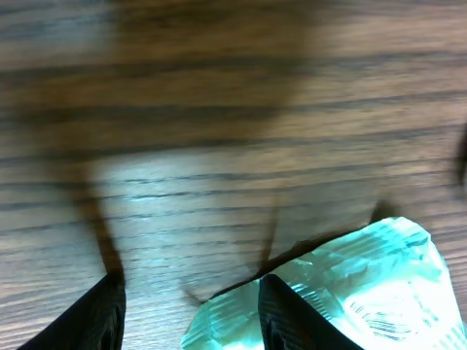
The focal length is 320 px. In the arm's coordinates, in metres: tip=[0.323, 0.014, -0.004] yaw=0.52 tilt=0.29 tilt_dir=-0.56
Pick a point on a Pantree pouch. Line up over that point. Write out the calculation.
Pantree pouch: at (371, 278)
Going straight down, the gripper lands at: (192, 274)
Offset right in the image ~ 0.051 m
Offset up in the image ~ 0.007 m
Image right, in the arm's axes = (cos(yaw), sin(yaw)) = (cos(0.52), sin(0.52)) = (0.868, 0.497)
Image up, in the arm's axes = (-sin(yaw), cos(yaw)) = (-0.497, 0.868)
Move = offset right * image right + offset up * image up = 0.051 * (0.868, 0.497) + 0.007 * (-0.497, 0.868) = (0.041, 0.031) m
New position = tip + move = (0.323, 0.014) + (0.041, 0.031) = (0.364, 0.045) m
Distance to move = sqrt(0.041**2 + 0.031**2) = 0.051 m
Lined up before the move (within 0.02 m)? 0.051 >= 0.02, so no
